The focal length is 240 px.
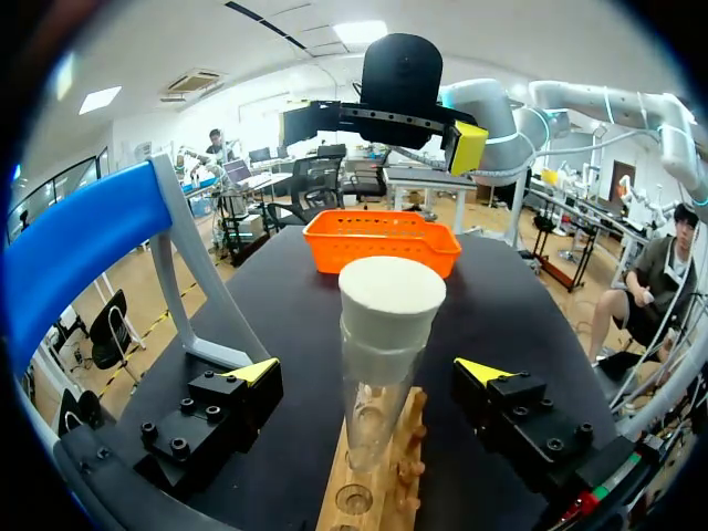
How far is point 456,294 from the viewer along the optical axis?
40.2 centimetres

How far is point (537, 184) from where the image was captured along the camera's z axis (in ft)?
11.98

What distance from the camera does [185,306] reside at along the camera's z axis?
150.5cm

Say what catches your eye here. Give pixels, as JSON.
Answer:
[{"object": "pale stopper", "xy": [393, 293]}, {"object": "glass tube", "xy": [370, 415]}]

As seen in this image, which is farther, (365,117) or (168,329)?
(168,329)

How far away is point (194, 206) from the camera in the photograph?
12.262 feet

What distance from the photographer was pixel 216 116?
3780 mm

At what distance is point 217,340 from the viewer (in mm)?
305

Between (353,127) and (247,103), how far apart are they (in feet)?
21.11

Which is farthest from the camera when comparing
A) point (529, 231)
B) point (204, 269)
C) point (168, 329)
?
point (529, 231)

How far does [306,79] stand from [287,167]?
2.06 metres

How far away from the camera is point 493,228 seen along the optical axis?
2958 millimetres

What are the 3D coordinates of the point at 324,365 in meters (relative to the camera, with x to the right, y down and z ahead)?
(-0.051, 0.112, 0.280)

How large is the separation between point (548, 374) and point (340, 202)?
5.654 feet

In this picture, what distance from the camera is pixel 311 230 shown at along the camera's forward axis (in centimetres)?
44.8

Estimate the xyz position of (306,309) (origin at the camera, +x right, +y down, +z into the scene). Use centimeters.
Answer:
(-9.4, 5.2, 37.2)

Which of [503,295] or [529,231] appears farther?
[529,231]

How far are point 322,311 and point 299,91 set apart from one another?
567.8 cm
